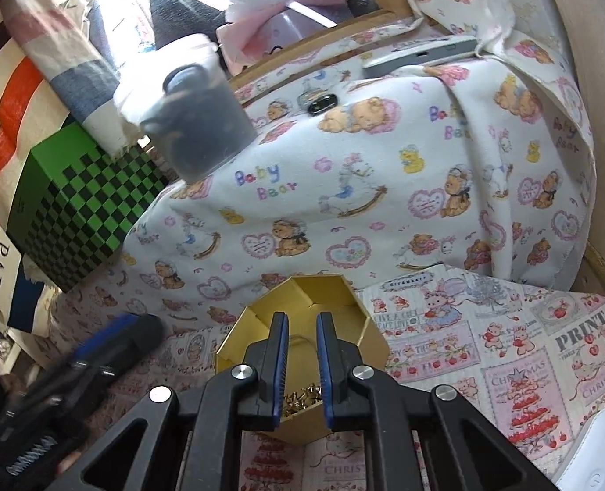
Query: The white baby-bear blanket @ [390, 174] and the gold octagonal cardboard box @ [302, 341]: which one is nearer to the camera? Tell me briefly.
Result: The white baby-bear blanket, by the look of it.
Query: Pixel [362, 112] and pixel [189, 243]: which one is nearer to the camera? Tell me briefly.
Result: Pixel [362, 112], by the look of it.
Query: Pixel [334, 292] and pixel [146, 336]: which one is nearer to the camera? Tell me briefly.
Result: Pixel [146, 336], by the look of it.
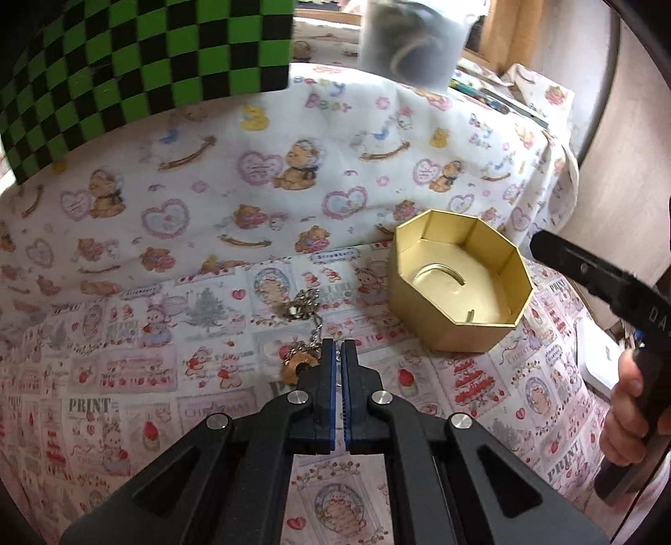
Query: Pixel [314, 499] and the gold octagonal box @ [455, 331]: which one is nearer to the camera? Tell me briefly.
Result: Pixel [314, 499], by the look of it.
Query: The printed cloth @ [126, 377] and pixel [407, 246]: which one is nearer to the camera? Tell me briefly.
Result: The printed cloth @ [126, 377], by the look of it.
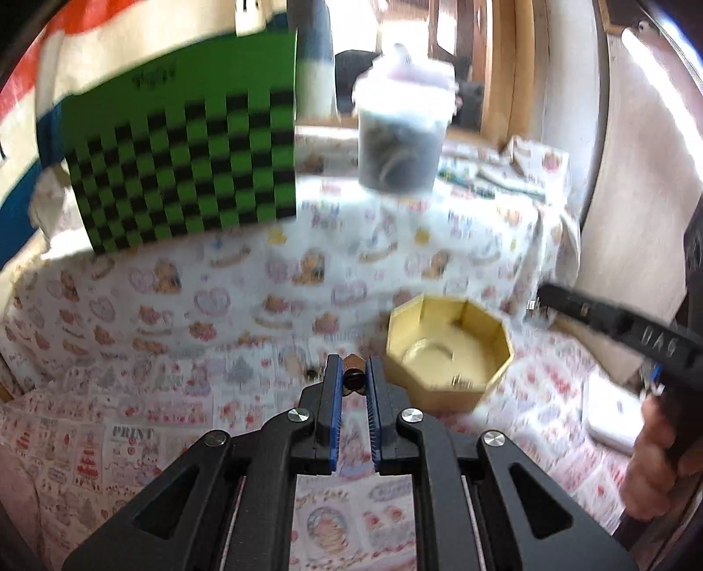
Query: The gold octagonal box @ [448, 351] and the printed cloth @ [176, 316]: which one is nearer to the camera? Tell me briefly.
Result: The printed cloth, by the look of it.
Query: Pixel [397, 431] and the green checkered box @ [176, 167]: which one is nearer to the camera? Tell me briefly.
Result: Pixel [397, 431], by the look of it.
